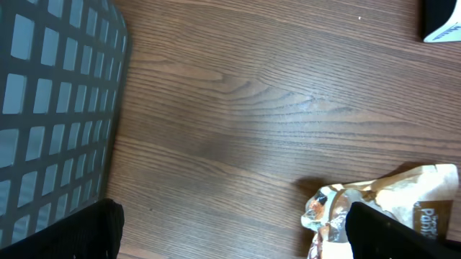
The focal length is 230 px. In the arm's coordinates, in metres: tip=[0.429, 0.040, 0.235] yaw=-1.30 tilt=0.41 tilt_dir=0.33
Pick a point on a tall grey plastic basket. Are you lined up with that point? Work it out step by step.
Tall grey plastic basket: pixel (65, 42)
Going straight down, the gripper lands at: (235, 145)
Error right in the picture ≈ -0.138 m
Error up in the picture ≈ 0.100 m
Picture right, in the arm's axes = (cos(yaw), sin(yaw)) = (cos(-1.30), sin(-1.30)) = (0.267, -0.964)
Picture up, in the arm's axes = (-sin(yaw), cos(yaw)) = (0.964, 0.267)
Move = error right × picture right + error up × picture up = -0.138 × (0.267, -0.964) + 0.100 × (0.964, 0.267) = (0.060, 0.160) m
New position = tip + move = (0.429, 0.040) + (0.060, 0.160) = (0.489, 0.200) m
Distance to move = √(0.060² + 0.160²) = 0.171 m
Lined up (within 0.02 m)? 0.171 ≥ 0.02, so no
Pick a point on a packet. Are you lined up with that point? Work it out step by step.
Packet: pixel (412, 195)
Going straight down, the gripper lands at: (235, 145)
Error right in the picture ≈ 0.247 m
Error up in the picture ≈ -0.067 m
Picture right, in the arm's axes = (cos(yaw), sin(yaw)) = (cos(-1.30), sin(-1.30)) = (0.267, -0.964)
Picture up, in the arm's axes = (-sin(yaw), cos(yaw)) = (0.964, 0.267)
Move = error right × picture right + error up × picture up = 0.247 × (0.267, -0.964) + (-0.067) × (0.964, 0.267) = (0.001, -0.256) m
New position = tip + move = (0.429, 0.040) + (0.001, -0.256) = (0.430, -0.216) m
Distance to move = √(0.001² + (-0.256)²) = 0.256 m
Lined up (within 0.02 m)? 0.256 ≥ 0.02, so no
